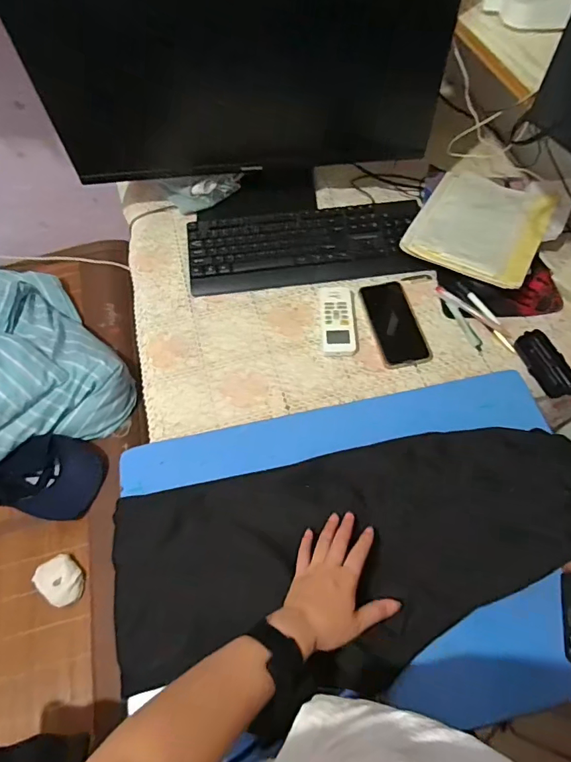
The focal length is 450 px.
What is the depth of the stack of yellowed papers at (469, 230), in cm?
79.0
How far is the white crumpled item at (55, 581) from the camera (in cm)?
86.9
